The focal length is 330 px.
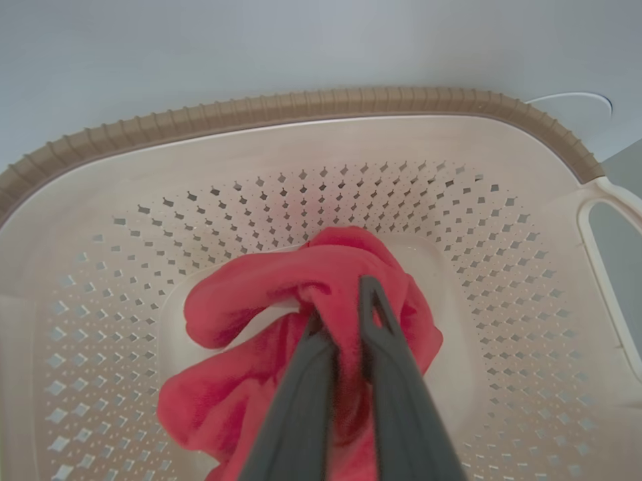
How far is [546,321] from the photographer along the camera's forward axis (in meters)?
0.173

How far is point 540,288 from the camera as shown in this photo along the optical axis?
0.174m

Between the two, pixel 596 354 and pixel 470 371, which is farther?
pixel 470 371

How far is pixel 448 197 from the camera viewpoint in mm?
198

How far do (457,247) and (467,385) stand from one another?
103mm

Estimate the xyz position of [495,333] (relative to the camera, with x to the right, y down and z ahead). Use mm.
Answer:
(115, 62, 210)

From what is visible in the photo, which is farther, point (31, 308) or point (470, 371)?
point (470, 371)

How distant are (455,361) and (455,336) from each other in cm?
1.8

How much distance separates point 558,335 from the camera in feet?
0.546

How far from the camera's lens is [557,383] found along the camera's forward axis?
0.549 ft

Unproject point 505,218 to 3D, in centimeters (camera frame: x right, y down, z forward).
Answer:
(10.6, -1.2, 18.0)

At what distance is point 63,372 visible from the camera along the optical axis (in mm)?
187

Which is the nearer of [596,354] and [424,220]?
[596,354]

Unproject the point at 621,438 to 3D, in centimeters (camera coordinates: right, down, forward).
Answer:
(13.8, 9.2, 13.6)

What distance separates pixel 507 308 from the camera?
0.197 meters

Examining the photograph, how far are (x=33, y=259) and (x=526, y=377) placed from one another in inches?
10.61

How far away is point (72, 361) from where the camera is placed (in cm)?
19.2

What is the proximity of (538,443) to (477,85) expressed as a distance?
0.195 m

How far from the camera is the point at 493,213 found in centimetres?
18.4
